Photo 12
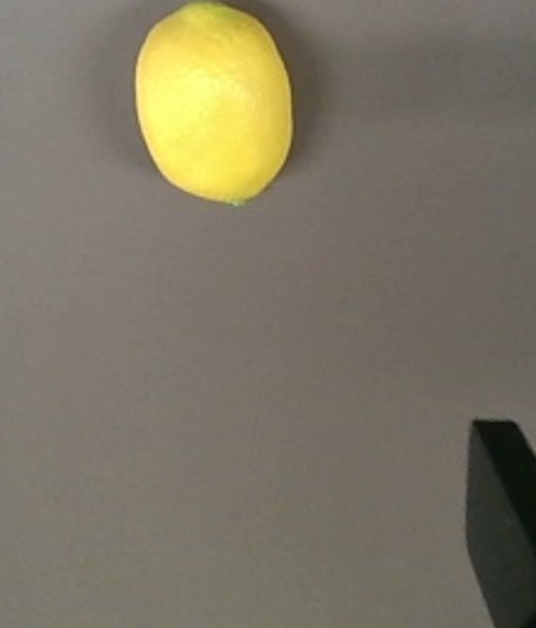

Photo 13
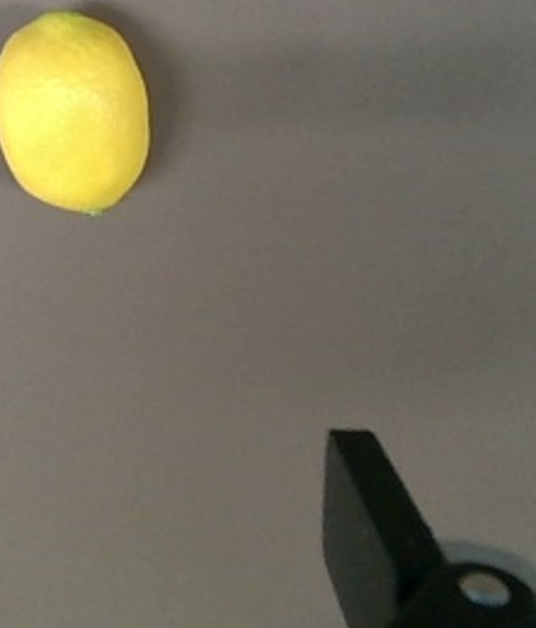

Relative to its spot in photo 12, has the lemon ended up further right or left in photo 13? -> left
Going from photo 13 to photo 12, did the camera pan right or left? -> left
